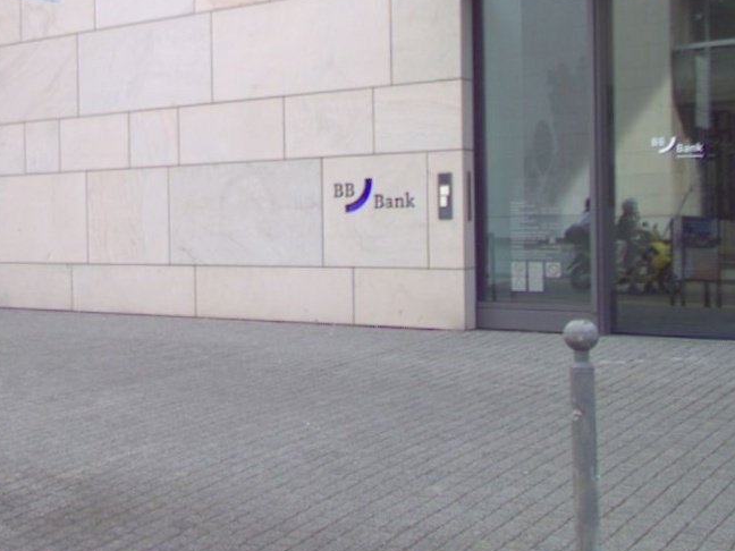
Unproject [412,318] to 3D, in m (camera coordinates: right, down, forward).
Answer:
(0.39, 0.40, 11.58)

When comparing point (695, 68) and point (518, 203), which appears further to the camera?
point (695, 68)

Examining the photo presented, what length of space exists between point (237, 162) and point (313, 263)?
4.63 ft

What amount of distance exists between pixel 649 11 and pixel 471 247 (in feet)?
61.7

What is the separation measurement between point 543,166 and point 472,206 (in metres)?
19.0

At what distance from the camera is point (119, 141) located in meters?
13.1

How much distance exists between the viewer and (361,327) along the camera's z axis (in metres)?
11.6

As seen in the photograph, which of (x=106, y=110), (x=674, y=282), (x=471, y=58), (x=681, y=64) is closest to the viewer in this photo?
(x=471, y=58)

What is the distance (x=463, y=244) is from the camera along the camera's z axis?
37.1 feet

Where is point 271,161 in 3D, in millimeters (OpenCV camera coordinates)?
(-1028, -1182, 12183)

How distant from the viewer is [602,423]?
23.0 ft

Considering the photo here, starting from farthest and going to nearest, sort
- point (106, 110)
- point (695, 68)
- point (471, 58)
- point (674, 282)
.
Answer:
point (674, 282) → point (695, 68) → point (106, 110) → point (471, 58)

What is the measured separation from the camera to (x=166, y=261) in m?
12.9

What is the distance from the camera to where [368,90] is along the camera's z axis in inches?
458

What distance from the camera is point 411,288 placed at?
11.5 m

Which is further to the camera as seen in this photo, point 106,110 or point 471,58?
point 106,110

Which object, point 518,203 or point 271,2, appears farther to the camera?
point 271,2

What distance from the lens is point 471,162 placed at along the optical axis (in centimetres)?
1131

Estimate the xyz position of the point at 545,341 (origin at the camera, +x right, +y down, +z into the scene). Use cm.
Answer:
(147, 55, 1056)

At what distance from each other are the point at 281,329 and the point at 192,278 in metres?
1.63

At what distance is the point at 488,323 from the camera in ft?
37.6

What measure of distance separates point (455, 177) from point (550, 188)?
18.8m

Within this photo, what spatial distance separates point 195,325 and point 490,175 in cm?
331
